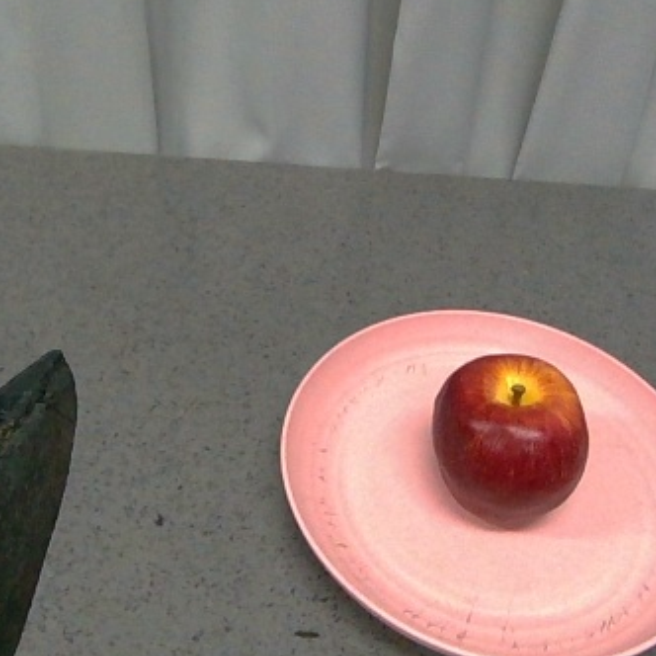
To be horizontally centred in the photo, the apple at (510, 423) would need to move left.
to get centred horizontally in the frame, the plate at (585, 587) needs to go left.
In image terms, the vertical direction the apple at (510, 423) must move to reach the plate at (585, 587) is down.
